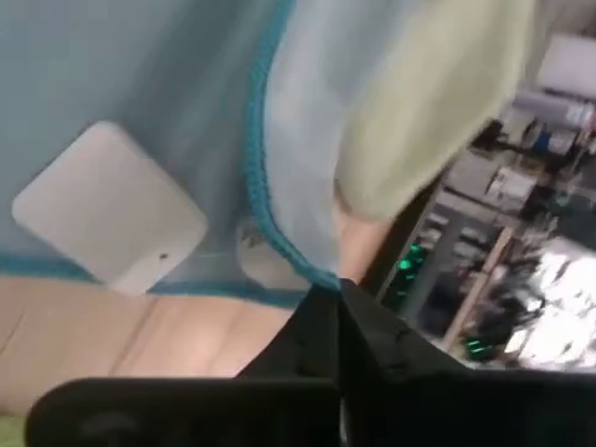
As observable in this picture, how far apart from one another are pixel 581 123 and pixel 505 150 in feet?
2.18

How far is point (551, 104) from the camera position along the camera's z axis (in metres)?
3.41

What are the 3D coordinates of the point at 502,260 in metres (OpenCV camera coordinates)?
(1.446, 0.260, 2.883)

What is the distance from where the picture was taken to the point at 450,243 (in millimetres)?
2872

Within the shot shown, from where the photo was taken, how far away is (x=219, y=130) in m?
0.14

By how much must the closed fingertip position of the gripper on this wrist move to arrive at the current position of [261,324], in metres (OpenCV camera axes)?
(-0.030, 0.042, 0.134)

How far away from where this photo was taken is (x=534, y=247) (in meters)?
2.93

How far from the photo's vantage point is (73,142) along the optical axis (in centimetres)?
10.5

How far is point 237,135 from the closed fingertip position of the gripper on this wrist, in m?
0.07

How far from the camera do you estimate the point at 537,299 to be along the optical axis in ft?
9.53

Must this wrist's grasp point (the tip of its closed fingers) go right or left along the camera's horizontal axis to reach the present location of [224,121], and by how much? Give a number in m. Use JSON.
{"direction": "left", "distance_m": 0.034}

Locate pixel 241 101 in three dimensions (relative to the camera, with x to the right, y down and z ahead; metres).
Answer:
(-0.020, -0.044, 0.145)

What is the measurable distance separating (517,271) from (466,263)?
45.6 cm

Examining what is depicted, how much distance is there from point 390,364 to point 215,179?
0.10 metres

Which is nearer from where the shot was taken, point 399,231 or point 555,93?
point 399,231

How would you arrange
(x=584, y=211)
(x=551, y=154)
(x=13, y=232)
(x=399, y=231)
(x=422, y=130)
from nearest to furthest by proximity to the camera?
(x=13, y=232), (x=422, y=130), (x=399, y=231), (x=584, y=211), (x=551, y=154)

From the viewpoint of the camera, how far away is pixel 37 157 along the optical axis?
0.325ft

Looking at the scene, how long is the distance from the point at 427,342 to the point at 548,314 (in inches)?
138.39

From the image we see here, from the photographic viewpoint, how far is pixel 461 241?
2892mm

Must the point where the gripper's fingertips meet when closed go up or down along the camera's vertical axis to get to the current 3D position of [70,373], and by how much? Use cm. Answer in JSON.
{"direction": "down", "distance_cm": 3.2}

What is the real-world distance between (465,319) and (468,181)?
1.17m

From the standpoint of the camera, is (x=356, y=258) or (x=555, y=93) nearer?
(x=356, y=258)

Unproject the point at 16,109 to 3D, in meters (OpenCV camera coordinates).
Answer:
(-0.065, -0.026, 0.091)

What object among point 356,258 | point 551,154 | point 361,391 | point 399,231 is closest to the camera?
point 361,391

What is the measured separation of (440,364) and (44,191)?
0.10 m

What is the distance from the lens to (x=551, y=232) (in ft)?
9.38

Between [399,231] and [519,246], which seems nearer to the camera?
[399,231]
